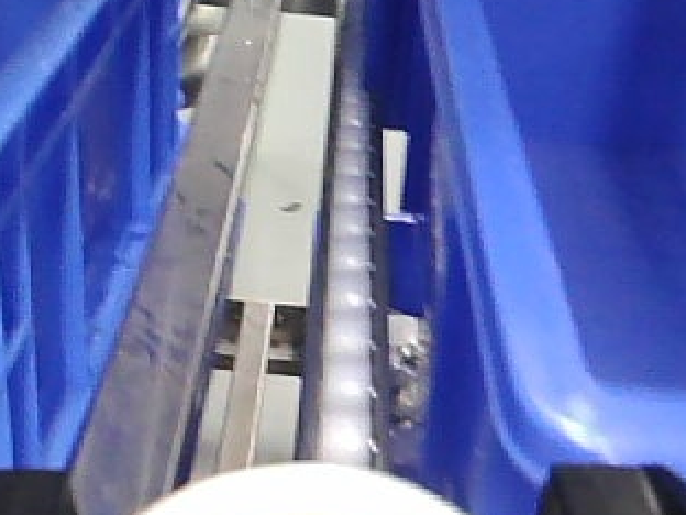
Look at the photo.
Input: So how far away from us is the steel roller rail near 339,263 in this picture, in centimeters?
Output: I'd say 62.6 cm.
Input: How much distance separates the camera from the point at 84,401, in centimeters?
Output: Estimated at 44.4 cm.
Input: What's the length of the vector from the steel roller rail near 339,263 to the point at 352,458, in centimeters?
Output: Around 17.4 cm.
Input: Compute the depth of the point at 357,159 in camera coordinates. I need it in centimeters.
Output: It's about 73.7 cm away.
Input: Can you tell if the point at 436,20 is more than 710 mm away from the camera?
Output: no
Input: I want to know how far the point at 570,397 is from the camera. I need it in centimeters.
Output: Looks like 20.2 cm.
